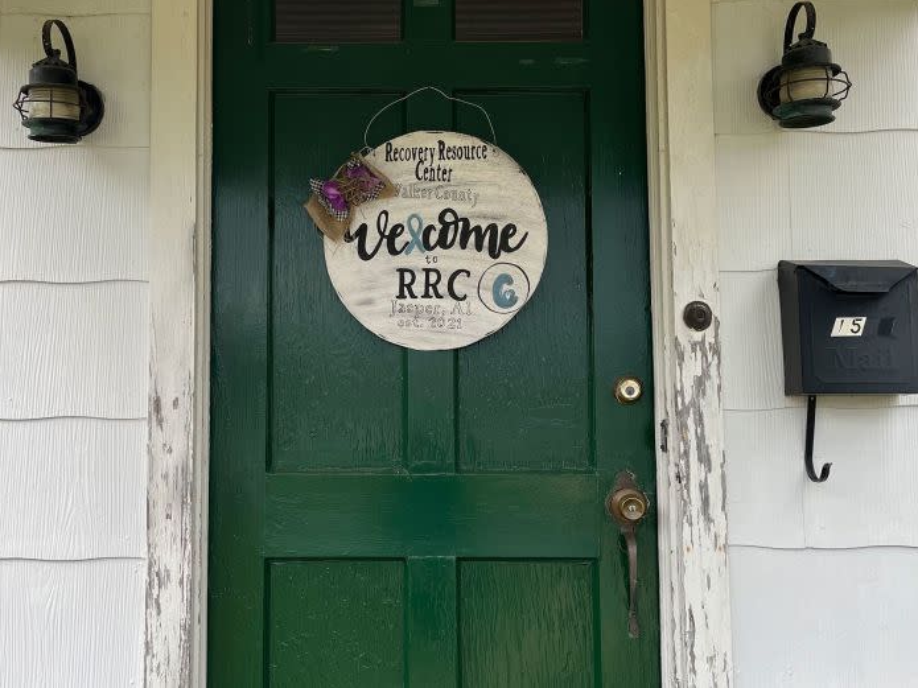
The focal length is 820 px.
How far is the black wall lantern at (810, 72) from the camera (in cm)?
155.3
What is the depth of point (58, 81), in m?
1.591
